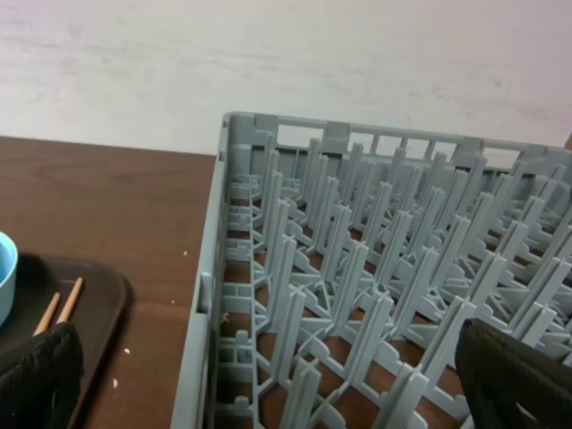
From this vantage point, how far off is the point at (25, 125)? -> 55.0 centimetres
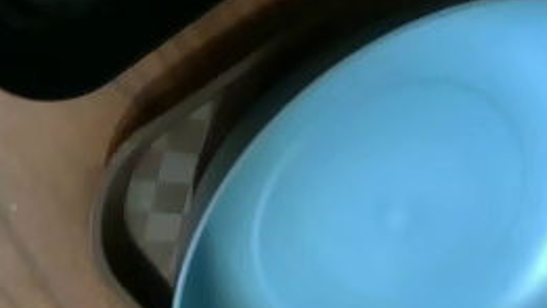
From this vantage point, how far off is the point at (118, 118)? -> 22.6 centimetres
